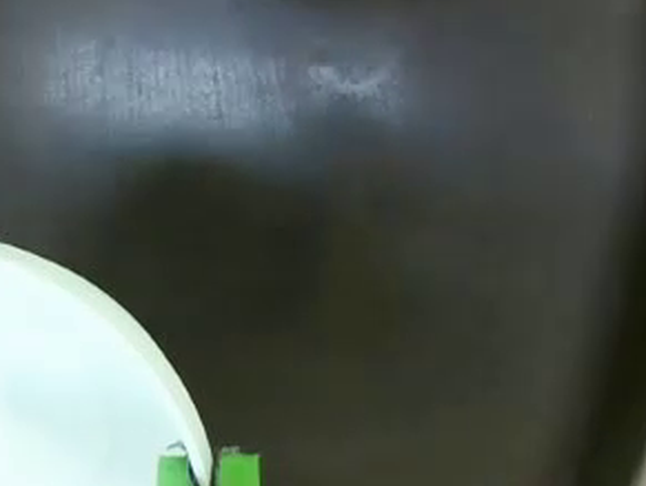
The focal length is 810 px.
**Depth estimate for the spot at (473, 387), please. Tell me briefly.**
Estimated at 30.3 centimetres.

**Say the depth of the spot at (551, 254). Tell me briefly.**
It's roughly 29.1 centimetres from the lens.

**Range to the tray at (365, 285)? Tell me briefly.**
Roughly 29.2 centimetres from the viewpoint.

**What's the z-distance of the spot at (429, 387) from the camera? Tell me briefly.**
30.2 centimetres from the camera.

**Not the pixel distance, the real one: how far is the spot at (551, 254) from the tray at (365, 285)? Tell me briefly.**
Around 7.0 centimetres, point to point.

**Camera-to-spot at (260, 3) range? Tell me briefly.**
Its depth is about 26.6 centimetres.

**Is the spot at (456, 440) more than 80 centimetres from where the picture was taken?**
No

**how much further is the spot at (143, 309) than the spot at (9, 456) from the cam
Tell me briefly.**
About 12.6 centimetres.

